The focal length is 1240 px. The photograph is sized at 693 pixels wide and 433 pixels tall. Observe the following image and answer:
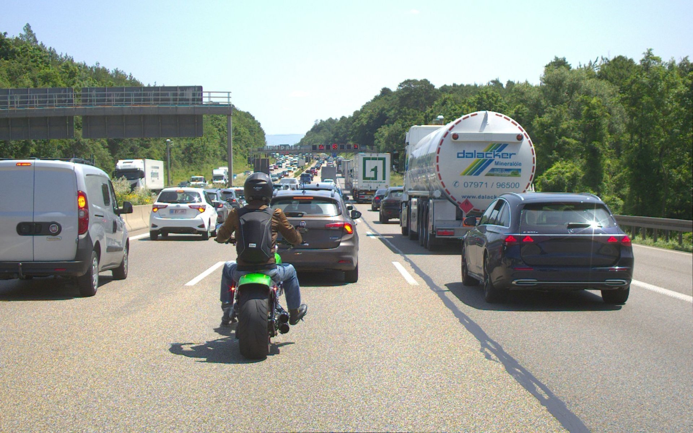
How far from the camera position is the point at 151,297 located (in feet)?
55.8

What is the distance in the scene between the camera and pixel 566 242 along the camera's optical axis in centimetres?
1529

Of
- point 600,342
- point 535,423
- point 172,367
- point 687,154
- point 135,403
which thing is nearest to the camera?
point 535,423

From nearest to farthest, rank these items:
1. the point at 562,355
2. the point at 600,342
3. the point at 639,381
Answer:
the point at 639,381 → the point at 562,355 → the point at 600,342

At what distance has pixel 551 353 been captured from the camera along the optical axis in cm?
1160

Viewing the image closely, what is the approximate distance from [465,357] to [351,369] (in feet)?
4.52

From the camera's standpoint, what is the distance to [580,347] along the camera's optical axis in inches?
472

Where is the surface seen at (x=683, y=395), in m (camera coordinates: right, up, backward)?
(2.53, -1.36, -9.21)

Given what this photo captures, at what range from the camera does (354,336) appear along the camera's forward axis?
12.9m

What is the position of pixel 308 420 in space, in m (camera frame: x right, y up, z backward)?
(-0.23, -1.37, -8.18)

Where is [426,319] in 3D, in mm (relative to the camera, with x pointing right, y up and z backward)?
(967, -1254, -14481)

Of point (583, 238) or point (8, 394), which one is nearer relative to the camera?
point (8, 394)

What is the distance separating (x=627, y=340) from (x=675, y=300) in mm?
4736

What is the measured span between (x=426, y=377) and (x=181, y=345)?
286 cm

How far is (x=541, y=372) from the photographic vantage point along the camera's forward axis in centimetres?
1048

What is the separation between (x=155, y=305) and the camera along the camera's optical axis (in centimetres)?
1595

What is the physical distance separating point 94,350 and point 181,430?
13.0ft

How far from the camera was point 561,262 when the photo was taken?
15.3 meters

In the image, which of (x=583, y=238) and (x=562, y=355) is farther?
(x=583, y=238)

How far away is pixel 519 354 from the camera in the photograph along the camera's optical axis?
38.2ft

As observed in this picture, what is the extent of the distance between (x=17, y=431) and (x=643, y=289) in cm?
1296

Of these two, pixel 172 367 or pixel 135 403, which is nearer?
pixel 135 403

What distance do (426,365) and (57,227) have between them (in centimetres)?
709
